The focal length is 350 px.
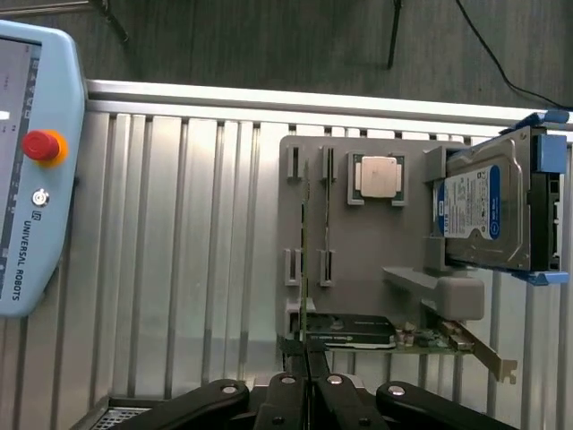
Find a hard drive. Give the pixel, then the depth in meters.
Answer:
[488,206], 0.284 meters

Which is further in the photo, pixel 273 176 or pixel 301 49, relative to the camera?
pixel 301 49

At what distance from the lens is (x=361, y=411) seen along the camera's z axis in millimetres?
88

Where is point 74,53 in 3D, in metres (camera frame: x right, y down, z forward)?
(-0.217, -0.170, 0.358)

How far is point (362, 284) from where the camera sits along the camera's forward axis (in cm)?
38.2

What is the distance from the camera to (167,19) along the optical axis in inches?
48.66

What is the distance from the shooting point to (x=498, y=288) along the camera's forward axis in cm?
39.5

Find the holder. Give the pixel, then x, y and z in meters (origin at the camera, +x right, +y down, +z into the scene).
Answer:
(376, 296), at (0.098, 0.084, 0.382)

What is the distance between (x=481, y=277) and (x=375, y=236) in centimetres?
13.2

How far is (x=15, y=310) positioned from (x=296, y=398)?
1.217 feet

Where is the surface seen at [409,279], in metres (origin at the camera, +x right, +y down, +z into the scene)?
(0.111, 0.055, 0.316)

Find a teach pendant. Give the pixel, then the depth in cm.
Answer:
[27,171], 35.0 cm

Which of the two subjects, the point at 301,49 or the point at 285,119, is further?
the point at 301,49

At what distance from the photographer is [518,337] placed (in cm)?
39.4

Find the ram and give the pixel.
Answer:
[304,270]

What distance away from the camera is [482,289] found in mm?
247

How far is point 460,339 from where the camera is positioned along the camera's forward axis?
1.032ft

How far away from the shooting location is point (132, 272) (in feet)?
1.251

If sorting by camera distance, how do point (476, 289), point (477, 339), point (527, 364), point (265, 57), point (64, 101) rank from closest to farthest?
point (476, 289)
point (477, 339)
point (64, 101)
point (527, 364)
point (265, 57)

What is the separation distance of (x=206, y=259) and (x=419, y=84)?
1.183m

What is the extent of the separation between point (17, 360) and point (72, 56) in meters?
0.324
